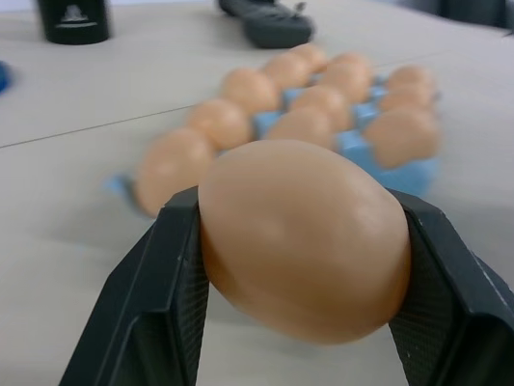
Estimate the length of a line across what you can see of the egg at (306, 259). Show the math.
True size ≈ 4.2 cm
Endpoints: (298, 141), (312, 341)
Size in pixels = √((312 - 298)² + (341 - 141)²) = 200 px
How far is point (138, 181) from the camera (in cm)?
17.4
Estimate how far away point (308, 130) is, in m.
0.192
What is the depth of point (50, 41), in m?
0.440
